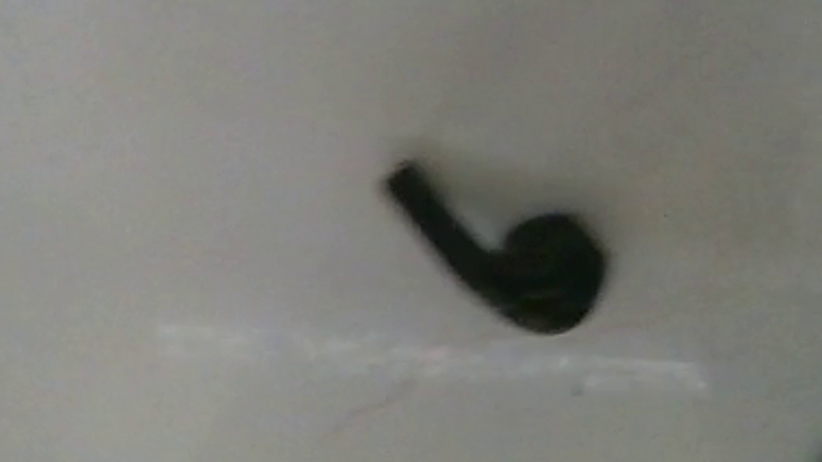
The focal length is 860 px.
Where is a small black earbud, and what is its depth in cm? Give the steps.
Location: (541, 283)
Edge pixels: (417, 228), (598, 289)
Span in the image = √((598 - 417)² + (289 - 228)²) = 191 px
Real span ≈ 2.6 cm
Distance = focal length × real span / span in the image = 860 × 2.6 / 191 = 11.7 cm
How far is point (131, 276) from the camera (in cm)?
14.5
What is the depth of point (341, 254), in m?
0.131
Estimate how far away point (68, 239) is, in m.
0.146
